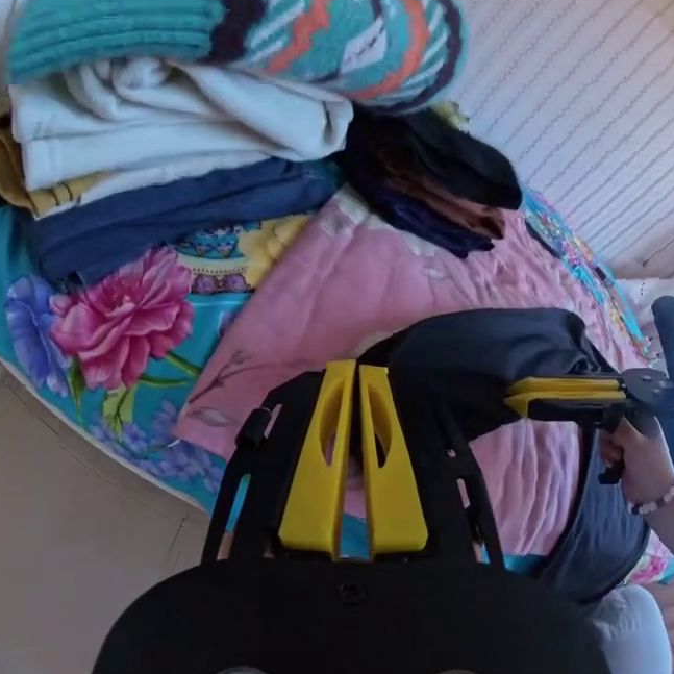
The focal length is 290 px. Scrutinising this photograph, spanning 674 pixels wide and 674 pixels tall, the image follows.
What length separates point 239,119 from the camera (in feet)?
0.502

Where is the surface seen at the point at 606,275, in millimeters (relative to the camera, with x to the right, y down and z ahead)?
(1244, -320, 991)

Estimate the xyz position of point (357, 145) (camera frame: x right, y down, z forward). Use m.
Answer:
(0.021, -0.231, 0.312)

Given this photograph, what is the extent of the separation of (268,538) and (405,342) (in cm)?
16.8

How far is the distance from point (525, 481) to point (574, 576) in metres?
0.181

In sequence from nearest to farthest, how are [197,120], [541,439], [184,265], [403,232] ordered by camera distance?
1. [197,120]
2. [184,265]
3. [541,439]
4. [403,232]

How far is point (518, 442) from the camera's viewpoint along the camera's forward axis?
0.752 ft

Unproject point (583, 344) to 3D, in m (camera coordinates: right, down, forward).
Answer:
(0.444, 0.004, 0.413)

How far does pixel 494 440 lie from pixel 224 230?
0.287 m

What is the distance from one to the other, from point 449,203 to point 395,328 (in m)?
0.250

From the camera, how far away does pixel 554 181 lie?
126.8 centimetres

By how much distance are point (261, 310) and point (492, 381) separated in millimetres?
202

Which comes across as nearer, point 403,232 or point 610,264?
point 403,232

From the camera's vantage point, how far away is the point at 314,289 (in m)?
0.215

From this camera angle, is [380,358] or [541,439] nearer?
[380,358]

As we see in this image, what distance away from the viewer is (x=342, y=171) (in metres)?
0.351

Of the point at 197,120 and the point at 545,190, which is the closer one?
the point at 197,120

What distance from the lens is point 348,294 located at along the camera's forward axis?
22.3cm

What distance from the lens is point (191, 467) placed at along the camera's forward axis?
0.172 meters

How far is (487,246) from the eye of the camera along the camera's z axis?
40.0 cm

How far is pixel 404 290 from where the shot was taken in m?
0.252

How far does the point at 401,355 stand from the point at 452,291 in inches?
5.35

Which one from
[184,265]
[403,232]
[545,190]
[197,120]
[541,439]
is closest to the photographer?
[197,120]
